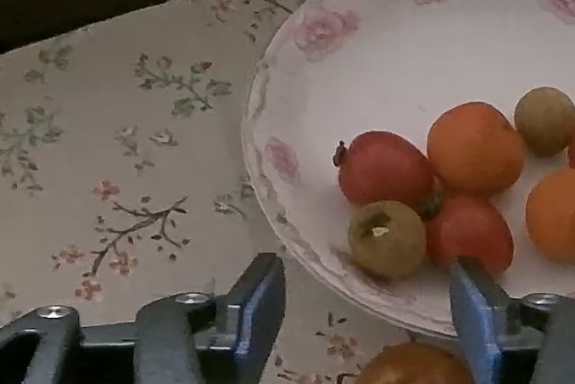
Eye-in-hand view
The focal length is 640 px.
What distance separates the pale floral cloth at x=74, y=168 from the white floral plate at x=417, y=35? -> 0.167 m
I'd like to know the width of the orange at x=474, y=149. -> 0.032 m
